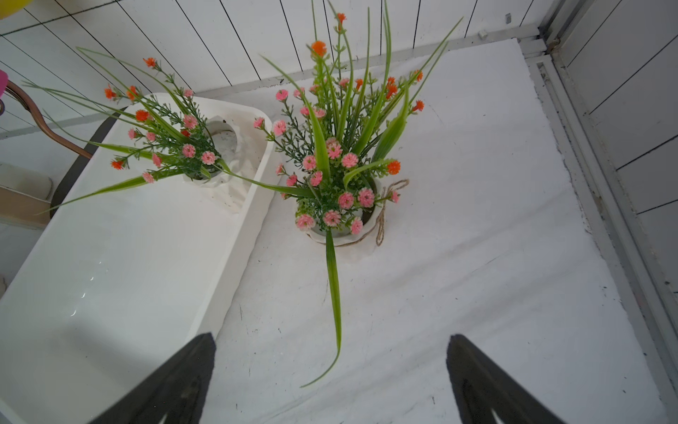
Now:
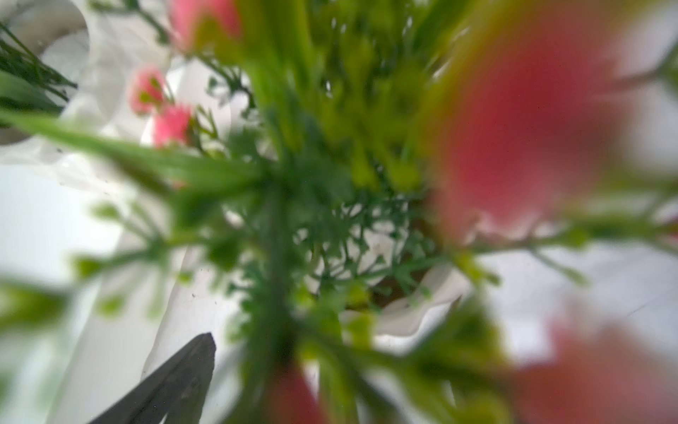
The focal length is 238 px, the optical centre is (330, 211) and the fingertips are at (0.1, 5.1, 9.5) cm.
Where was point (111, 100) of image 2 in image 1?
[240, 164]
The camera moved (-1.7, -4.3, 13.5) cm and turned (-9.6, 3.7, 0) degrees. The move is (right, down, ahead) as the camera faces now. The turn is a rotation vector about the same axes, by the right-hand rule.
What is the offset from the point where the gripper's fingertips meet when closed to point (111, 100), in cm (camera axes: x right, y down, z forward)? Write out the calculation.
Same point in image 1: (240, 164)
Lens distortion: small
Corrected for the turn = (240, 164) rotated by (9.6, -3.7, 0) degrees = (217, 119)
Shift in x = 217 - 111 = 106 px
Pixels from centre = 217 - 330 = -113 px
Depth = (focal length * move right - pixels from centre * move ahead) / shift = (238 * (-1.7) - (-113) * 13.5) / 106 = (-404.6 - (-1525.5)) / 106 = 1120.9 / 106 = 10.6 cm
Right of the camera ≈ -9.8 cm
Down from the camera ≈ -4.6 cm
Offset = (right, down, depth) - fingertips = (-9.8, -4.6, 10.6) - (0.1, 5.1, 9.5) = (-9.9, -9.7, 1.1) cm
Between the fingers? no
